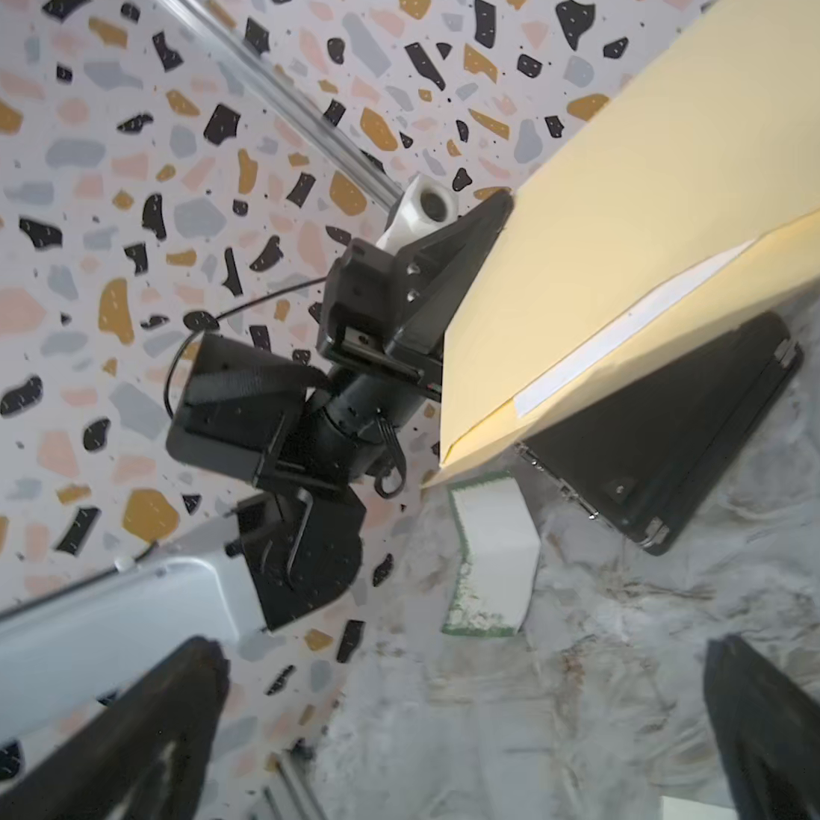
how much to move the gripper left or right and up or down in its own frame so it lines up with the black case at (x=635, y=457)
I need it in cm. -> right: 13.7 centimeters and down: 15.7 centimeters
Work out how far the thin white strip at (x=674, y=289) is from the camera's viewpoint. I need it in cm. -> about 14.8 centimeters
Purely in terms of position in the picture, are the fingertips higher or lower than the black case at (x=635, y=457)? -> lower
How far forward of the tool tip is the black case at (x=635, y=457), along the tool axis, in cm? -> about 28.6 centimeters
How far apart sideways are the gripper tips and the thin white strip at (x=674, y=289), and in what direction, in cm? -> right: 6.0 centimeters
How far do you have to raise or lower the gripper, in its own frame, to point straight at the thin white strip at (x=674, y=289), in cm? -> up: 4.3 centimeters
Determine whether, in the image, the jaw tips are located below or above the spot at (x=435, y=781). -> above
